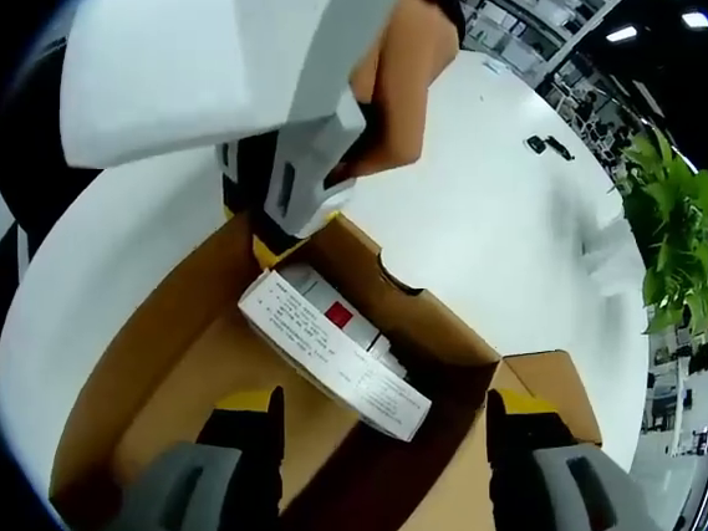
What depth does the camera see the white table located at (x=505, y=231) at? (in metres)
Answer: 0.303 metres
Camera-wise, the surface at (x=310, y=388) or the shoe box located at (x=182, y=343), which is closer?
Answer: the shoe box located at (x=182, y=343)
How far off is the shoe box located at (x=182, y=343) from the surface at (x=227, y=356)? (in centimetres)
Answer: 3.5 centimetres
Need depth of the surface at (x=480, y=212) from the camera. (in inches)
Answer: 11.9 inches
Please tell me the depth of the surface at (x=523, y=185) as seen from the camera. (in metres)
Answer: 0.373 metres
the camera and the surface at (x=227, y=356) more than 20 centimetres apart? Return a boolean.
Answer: false
